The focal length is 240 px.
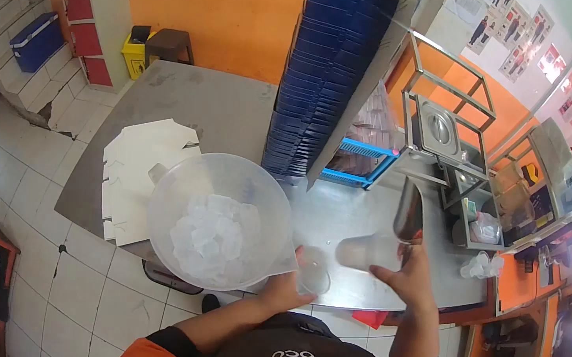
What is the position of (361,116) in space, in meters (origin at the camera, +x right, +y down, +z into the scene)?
(0.205, -0.165, 0.615)

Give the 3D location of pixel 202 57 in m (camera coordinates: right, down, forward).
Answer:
(-0.656, -0.946, 1.653)

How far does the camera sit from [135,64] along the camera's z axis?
1532mm

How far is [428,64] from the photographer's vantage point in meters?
1.320

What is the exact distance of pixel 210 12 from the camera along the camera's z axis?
135.3cm

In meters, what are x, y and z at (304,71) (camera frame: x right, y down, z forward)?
(0.029, -0.161, 0.340)

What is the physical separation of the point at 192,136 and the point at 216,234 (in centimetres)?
37.4

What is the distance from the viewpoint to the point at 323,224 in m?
0.635

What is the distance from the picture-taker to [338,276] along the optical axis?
1.851ft

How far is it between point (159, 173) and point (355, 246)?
1.132 feet

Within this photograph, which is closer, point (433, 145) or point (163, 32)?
point (433, 145)

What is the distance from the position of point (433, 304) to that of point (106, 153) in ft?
2.767

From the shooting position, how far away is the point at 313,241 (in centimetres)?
60.0

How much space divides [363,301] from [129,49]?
2.051 m

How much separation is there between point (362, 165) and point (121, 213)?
0.663 metres

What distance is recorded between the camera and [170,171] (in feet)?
1.076

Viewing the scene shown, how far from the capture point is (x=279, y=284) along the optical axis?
40.5 cm

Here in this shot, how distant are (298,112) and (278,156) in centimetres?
15.6

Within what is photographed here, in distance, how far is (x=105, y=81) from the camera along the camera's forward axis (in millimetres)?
1394
